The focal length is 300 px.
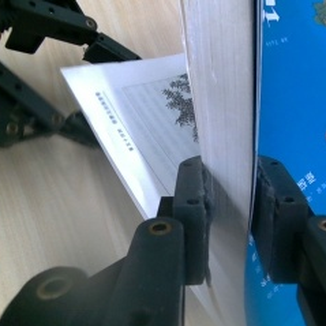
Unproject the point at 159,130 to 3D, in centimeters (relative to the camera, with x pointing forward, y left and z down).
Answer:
(17.4, 0.2, -1.9)

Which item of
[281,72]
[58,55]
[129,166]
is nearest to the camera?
[129,166]

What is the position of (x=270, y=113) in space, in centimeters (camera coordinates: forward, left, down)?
(20.7, -7.8, -3.6)

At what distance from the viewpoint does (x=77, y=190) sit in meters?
0.215

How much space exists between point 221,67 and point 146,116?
0.098 m

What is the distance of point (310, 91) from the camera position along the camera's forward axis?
0.217 meters

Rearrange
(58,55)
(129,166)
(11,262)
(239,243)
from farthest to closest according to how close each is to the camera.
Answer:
(58,55), (11,262), (129,166), (239,243)

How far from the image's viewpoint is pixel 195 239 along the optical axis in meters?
0.077

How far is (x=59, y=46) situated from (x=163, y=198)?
8.81 inches

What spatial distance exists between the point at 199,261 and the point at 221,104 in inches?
1.76

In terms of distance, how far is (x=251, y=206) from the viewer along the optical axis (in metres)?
0.090

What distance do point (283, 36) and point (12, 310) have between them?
0.847 feet

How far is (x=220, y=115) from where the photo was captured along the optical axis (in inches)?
3.42

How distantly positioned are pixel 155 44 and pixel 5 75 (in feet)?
0.448

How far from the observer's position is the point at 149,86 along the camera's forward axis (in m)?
0.190

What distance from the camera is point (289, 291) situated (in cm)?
14.1

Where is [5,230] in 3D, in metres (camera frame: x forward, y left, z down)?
(0.209, 0.103, 0.044)

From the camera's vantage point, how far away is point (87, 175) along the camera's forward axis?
8.60 inches

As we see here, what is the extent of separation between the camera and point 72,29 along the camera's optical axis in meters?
0.195

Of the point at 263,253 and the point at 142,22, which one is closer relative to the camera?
the point at 263,253

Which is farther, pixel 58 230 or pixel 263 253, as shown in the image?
pixel 58 230

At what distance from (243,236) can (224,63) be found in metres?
0.056

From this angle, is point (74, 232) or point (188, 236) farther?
point (74, 232)
